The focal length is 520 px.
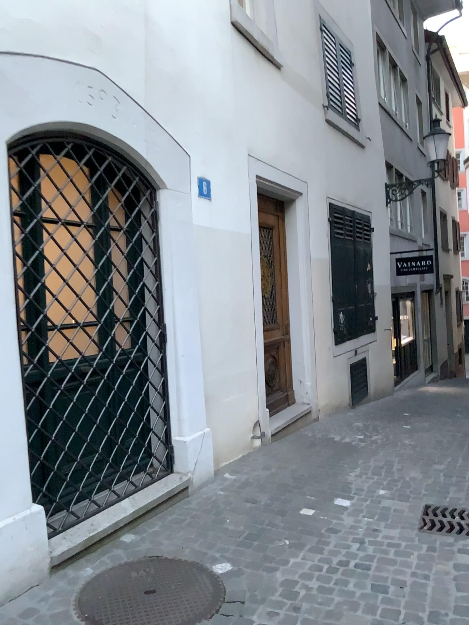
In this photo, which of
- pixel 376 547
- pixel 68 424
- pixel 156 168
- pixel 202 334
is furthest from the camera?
pixel 202 334

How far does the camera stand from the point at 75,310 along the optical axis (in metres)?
3.27

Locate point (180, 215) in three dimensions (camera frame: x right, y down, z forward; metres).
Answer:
(-0.40, -0.70, 4.02)

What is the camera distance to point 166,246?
384 centimetres

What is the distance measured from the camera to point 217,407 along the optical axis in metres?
4.59

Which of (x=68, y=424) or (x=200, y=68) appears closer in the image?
(x=68, y=424)

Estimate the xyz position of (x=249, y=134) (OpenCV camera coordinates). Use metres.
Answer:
(0.15, -1.64, 5.00)

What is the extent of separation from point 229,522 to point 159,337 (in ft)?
4.40

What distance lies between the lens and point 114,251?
138 inches

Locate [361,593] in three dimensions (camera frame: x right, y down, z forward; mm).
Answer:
(612, 1376, 2500)

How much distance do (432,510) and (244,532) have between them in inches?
52.0

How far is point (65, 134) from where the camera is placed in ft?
10.4

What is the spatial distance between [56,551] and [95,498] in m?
0.58

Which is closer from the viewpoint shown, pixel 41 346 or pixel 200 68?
pixel 41 346

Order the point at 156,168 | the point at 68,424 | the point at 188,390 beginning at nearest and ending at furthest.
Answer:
the point at 68,424, the point at 156,168, the point at 188,390

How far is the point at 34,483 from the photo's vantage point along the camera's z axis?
115 inches

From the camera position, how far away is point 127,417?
142 inches

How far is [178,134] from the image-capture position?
13.1ft

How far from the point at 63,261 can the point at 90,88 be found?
106 centimetres

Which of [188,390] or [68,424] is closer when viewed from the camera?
[68,424]

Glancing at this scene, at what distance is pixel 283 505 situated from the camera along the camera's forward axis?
364 centimetres

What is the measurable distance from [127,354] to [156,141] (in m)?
1.53

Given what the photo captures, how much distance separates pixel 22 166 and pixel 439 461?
400 centimetres
